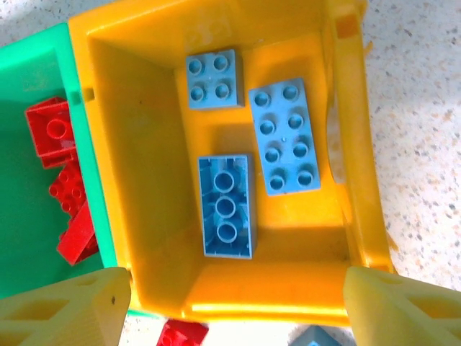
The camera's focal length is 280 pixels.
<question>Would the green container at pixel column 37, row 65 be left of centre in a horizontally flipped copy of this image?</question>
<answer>no</answer>
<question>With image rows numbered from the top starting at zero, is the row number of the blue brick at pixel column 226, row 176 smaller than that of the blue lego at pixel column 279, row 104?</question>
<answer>no</answer>
